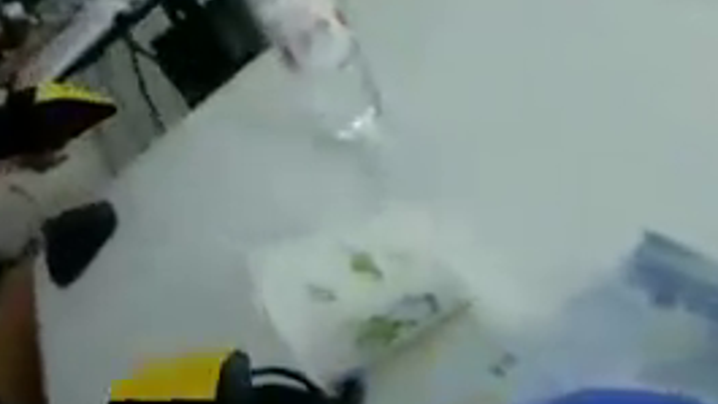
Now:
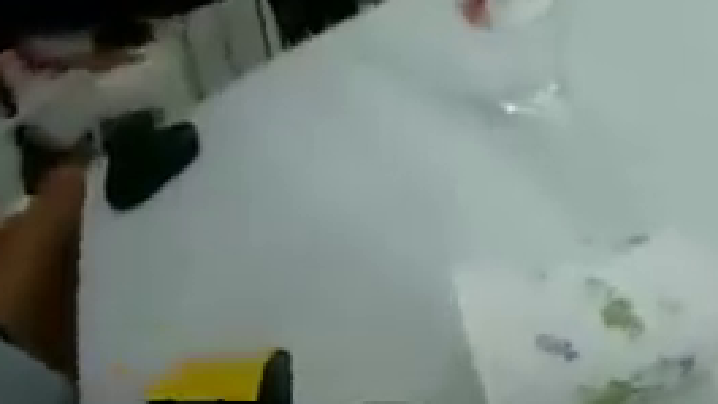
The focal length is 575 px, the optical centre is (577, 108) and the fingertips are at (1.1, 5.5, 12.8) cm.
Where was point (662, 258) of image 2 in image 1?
[395, 222]
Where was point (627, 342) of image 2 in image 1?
[373, 286]
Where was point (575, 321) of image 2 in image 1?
[335, 275]
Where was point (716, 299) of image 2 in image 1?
[461, 250]
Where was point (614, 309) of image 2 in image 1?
[359, 261]
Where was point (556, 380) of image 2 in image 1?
[326, 318]
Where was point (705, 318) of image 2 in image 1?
[433, 262]
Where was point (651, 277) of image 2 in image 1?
[386, 236]
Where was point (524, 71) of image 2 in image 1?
[343, 104]
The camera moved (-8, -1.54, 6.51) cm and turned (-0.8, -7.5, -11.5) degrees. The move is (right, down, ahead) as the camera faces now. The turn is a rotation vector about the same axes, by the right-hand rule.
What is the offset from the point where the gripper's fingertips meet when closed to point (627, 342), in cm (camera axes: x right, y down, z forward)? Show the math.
Same point in image 1: (373, 286)
Lens distortion: too large to triangulate
Estimated depth ≈ 15.7 cm
Right of the camera ≈ 1.4 cm
Down from the camera ≈ 6.8 cm
From the fingertips = (right, down, depth) - fingertips = (1.4, 6.8, 15.7) - (1.1, 5.5, 12.8) = (0.3, 1.3, 2.9) cm
Between the fingers? no
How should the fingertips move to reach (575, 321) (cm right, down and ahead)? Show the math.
Same point in image 1: (335, 275)
Lens distortion: too large to triangulate
Estimated depth ≈ 15.6 cm
Right of the camera ≈ -0.1 cm
Down from the camera ≈ 6.1 cm
From the fingertips = (right, down, depth) - fingertips = (-0.1, 6.1, 15.6) - (1.1, 5.5, 12.8) = (-1.2, 0.6, 2.8) cm
Between the fingers? no
